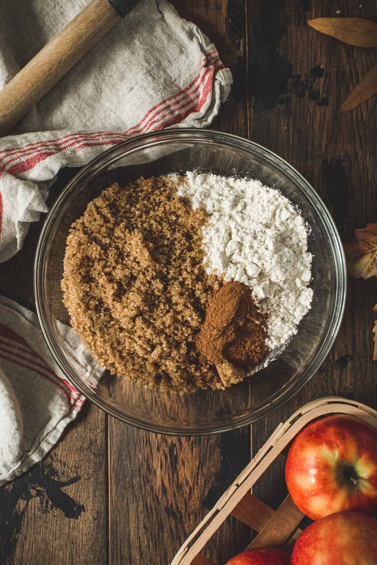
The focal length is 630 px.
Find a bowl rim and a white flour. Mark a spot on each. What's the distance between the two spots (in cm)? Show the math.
Bowl rim: at (159, 141), depth ≈ 51.2 cm
White flour: at (255, 244), depth ≈ 48.6 cm
Gap in the image plane ≈ 11.4 cm
Depth gap = 51.2 - 48.6 = 2.6 cm
Distance = √(gap in the image plane² + depth gap²) = √(11.4² + 2.6²) = 11.7 cm
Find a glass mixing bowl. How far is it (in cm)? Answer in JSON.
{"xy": [254, 386], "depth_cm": 52.9}
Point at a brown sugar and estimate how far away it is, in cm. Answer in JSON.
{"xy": [141, 285], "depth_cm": 47.8}
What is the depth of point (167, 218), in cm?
49.6
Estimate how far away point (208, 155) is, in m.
0.53
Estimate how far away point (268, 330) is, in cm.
50.4
